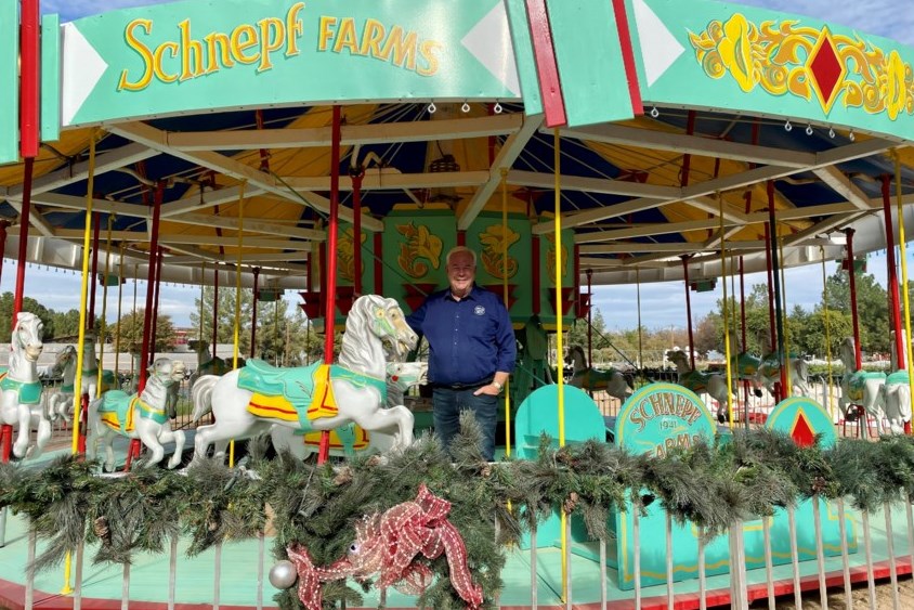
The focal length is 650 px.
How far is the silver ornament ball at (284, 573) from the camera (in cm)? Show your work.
Edges: (282, 559), (282, 590)
Physical size ≈ 10.6 cm
Size in pixels = 590 - 559 = 31 px
Distance = focal length × physical size / size in pixels = 650 × 10.6 / 31 = 222.3 cm
